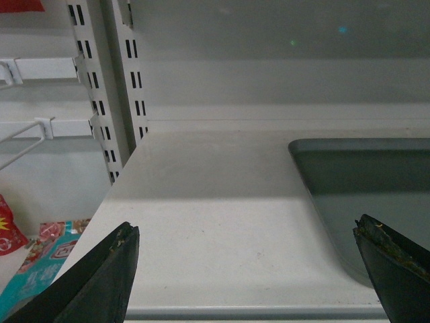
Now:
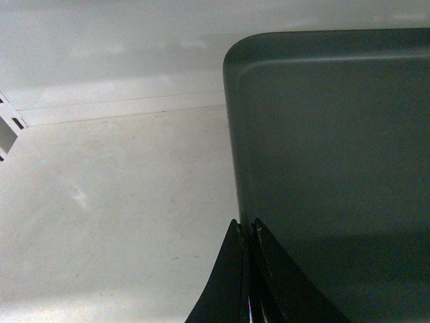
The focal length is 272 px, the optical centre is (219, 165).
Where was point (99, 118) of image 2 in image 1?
[197, 130]
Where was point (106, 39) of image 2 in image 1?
[219, 79]
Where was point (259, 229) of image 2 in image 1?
on the gripper
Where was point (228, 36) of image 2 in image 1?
[290, 84]
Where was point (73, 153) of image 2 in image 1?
[183, 144]
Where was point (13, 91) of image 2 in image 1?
[152, 106]
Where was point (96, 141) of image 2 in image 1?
[197, 141]
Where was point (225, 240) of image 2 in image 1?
on the gripper
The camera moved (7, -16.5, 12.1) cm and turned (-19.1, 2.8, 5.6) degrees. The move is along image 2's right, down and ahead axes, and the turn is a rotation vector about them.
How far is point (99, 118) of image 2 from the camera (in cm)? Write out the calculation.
In image 1: (197, 130)
Lens distortion: small
Without the rotation = (197, 130) rotated by (19.1, -2.8, -5.6) degrees = (172, 33)
Shift in y = 33 - 118 = -85 px
Pixels from centre = 33 - 165 = -132 px
Depth = (focal length · move down - pixels from centre · move ahead) / shift = (272 · (-16.5) - (-132) · 12.1) / (-85) = (-4488 - (-1597.2)) / (-85) = -2890.8 / (-85) = 34.0 cm
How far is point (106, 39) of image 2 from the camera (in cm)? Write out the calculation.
In image 1: (219, 79)
Lens distortion: small
Without the rotation = (219, 79) rotated by (19.1, -2.8, -5.6) degrees = (189, -36)
Shift in x = 189 - 106 = 83 px
Pixels from centre = 189 - 219 = -30 px
Depth = (focal length · move right - pixels from centre · move ahead) / shift = (272 · 7 - (-30) · 12.1) / 83 = (1904 - (-363)) / 83 = 2267 / 83 = 27.3 cm
